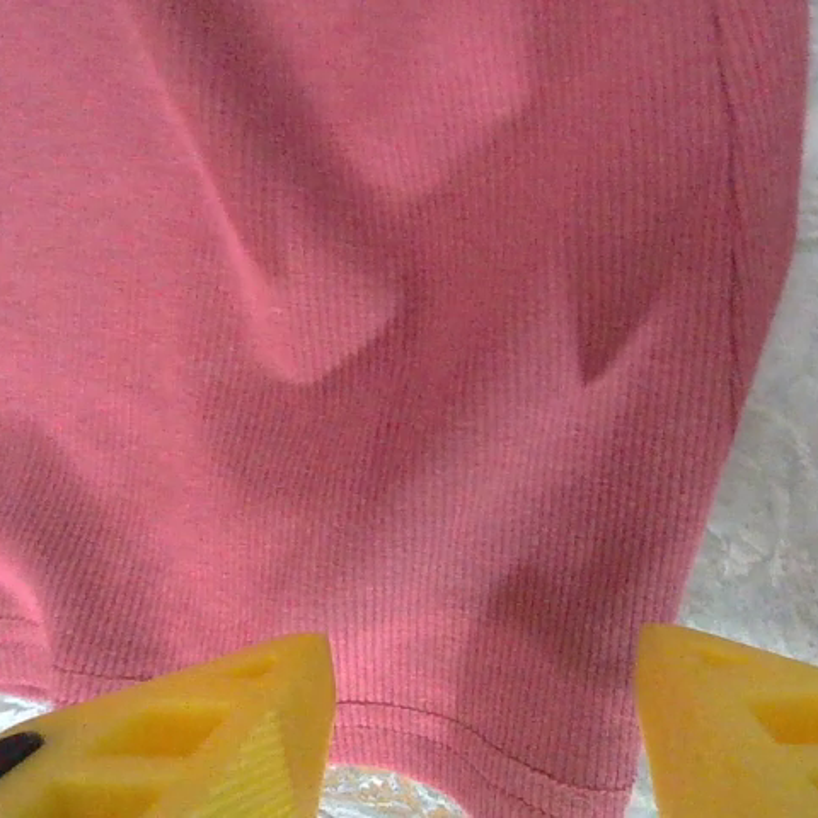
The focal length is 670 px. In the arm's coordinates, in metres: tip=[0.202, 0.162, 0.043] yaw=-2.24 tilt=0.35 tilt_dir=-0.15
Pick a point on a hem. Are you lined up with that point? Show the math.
Hem: at (503, 771)
Going straight down, the gripper lands at: (510, 587)
Gap right in the image ≈ -0.001 m
Gap up in the image ≈ -0.035 m
Image right, in the arm's axes = (cos(yaw), sin(yaw)) = (cos(-2.24), sin(-2.24)) = (-0.620, -0.784)
Image up, in the arm's axes = (-sin(yaw), cos(yaw)) = (0.784, -0.620)
Move = gap right * image right + gap up * image up = -0.001 * (-0.620, -0.784) + (-0.035) * (0.784, -0.620) = (-0.027, 0.022) m
New position = tip + move = (0.202, 0.162) + (-0.027, 0.022) = (0.175, 0.184) m
Distance to move = sqrt((-0.027)^2 + 0.022^2) = 0.035 m
Lined up (within 0.02 m)? 0.035 >= 0.02, so no
